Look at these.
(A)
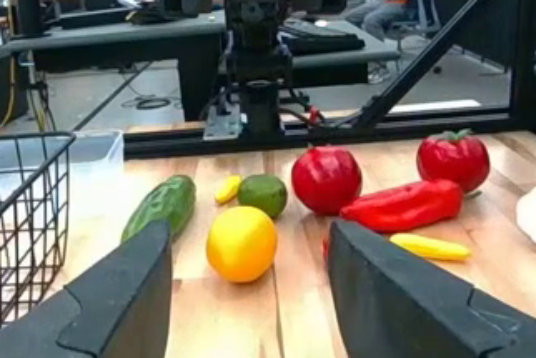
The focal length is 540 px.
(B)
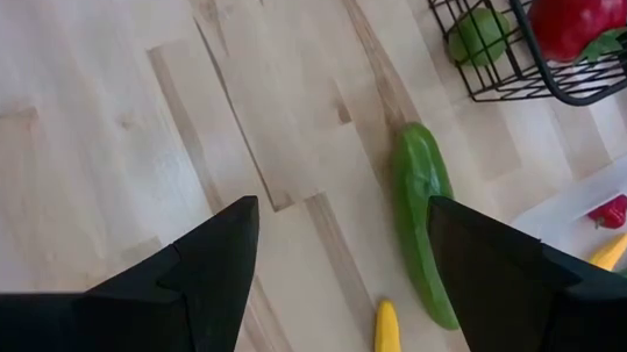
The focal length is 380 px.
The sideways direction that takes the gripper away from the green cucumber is left.
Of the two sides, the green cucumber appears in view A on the left.
